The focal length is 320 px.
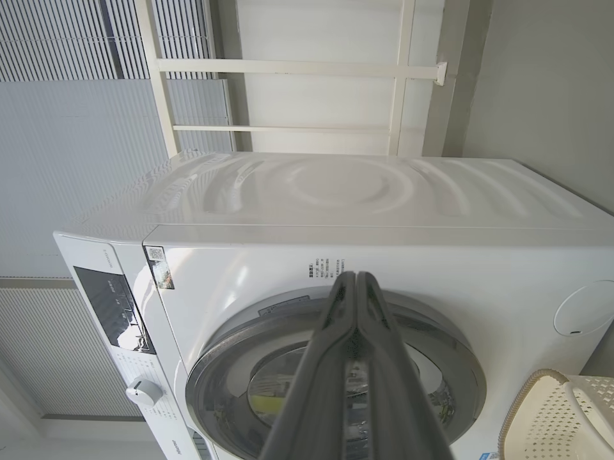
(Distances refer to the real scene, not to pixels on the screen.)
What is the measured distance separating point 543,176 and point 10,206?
5.855ft

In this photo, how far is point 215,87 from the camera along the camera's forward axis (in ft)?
3.454

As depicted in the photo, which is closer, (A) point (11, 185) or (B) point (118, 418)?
(A) point (11, 185)

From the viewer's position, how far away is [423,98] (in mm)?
1013

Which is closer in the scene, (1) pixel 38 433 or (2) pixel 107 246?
(2) pixel 107 246

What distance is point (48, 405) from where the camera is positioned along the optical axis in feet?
6.354

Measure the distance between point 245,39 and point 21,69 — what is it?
74.0 centimetres

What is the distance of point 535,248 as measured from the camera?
346 mm

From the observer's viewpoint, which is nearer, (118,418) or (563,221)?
(563,221)

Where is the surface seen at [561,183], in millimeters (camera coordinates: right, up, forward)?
(479, 89, 527)

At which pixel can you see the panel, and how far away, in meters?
[114, 310], 0.457 meters

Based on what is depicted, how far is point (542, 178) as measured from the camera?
1.756 ft

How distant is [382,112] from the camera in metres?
1.043

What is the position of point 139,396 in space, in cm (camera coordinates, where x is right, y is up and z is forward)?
(-26.6, -26.8, 52.7)

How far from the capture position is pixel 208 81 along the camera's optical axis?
3.424 feet

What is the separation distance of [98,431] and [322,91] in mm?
2315

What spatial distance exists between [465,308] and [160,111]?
99.0 centimetres

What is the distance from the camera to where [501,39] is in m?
0.717
